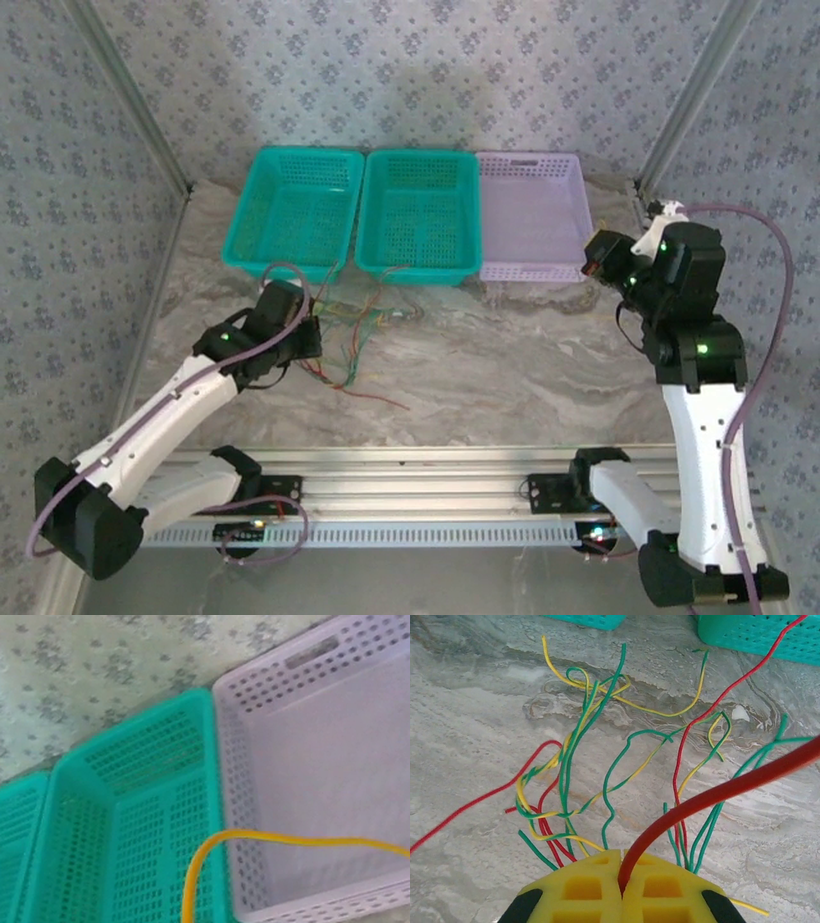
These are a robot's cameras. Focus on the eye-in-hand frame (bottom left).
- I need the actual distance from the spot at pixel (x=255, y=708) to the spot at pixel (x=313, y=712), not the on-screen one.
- 0.079m
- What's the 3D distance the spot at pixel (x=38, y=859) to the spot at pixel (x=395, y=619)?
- 0.510m
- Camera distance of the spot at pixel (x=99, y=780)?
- 0.715m
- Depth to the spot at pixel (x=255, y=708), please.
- 0.669m
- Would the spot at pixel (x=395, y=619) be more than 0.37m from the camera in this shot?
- Yes
